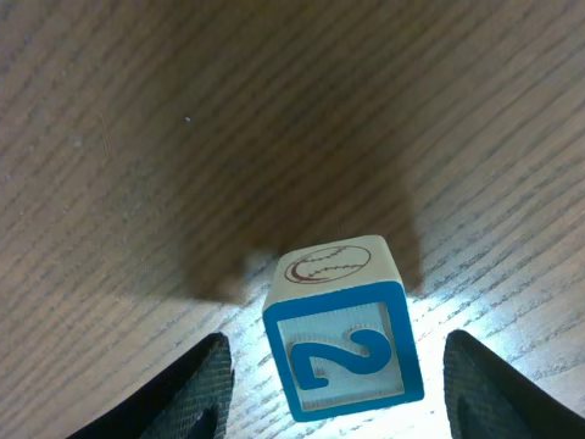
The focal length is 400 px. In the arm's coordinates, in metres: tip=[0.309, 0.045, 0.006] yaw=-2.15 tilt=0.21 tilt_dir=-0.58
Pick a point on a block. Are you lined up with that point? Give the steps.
Block: at (334, 306)
Where the gripper would land: (332, 363)
Error right in the picture ≈ 0.001 m
Error up in the picture ≈ 0.021 m
Picture right, in the arm's axes = (cos(yaw), sin(yaw)) = (cos(-2.15), sin(-2.15)) = (-0.547, -0.837)
Picture up, in the arm's axes = (-sin(yaw), cos(yaw)) = (0.837, -0.547)
Move = error right · picture right + error up · picture up = 0.001 · (-0.547, -0.837) + 0.021 · (0.837, -0.547) = (0.017, -0.012) m
New position = tip + move = (0.309, 0.045) + (0.017, -0.012) = (0.326, 0.033) m
Distance to move = √(0.017² + (-0.012)²) = 0.021 m
Lined up (within 0.02 m)? 0.021 ≥ 0.02, so no
